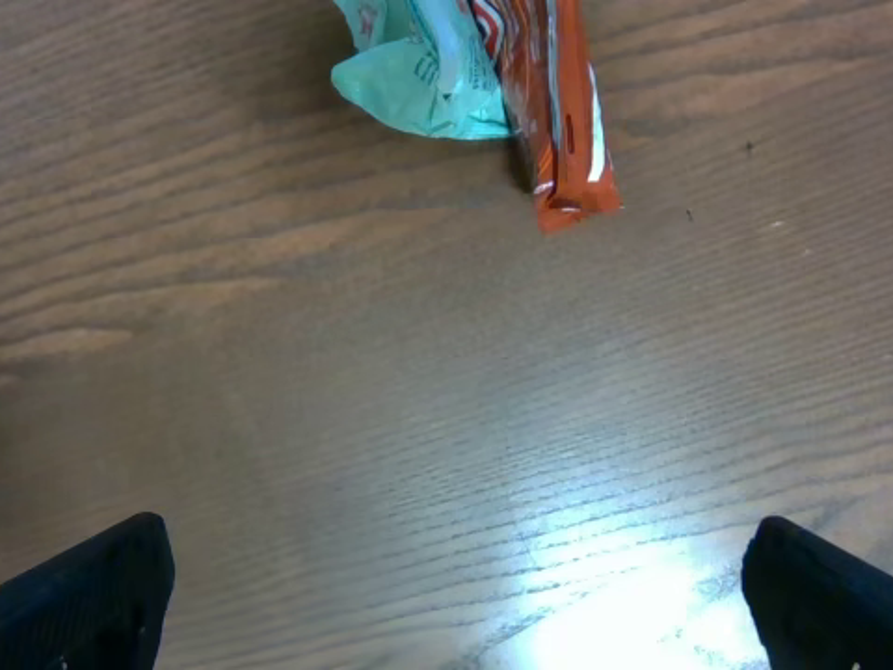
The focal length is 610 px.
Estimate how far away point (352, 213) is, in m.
0.27
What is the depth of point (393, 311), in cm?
27.1
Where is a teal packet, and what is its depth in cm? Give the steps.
Pixel: (417, 77)
Edge pixels: (333, 69), (493, 69)
Span in pixels = 493 - 333 = 160 px
Actual span ≈ 6.4 cm
Depth = focal length × actual span / span in pixels = 610 × 6.4 / 160 = 24.4 cm
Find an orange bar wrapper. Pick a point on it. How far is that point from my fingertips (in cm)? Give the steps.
Where the fingertips would meet: at (445, 549), depth ≈ 9.5 cm
Orange bar wrapper: at (533, 30), depth ≈ 23.5 cm
Forward = object depth - fingertip depth = 23.5 - 9.5 = 14.0 cm
Right of the fingertips ≈ 3.3 cm
Down from the fingertips ≈ -15.3 cm
Total distance = √(forward² + right² + down²) = √(14.0² + 3.3² + (-15.3)²) = 21.0 cm
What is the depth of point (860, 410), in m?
0.26
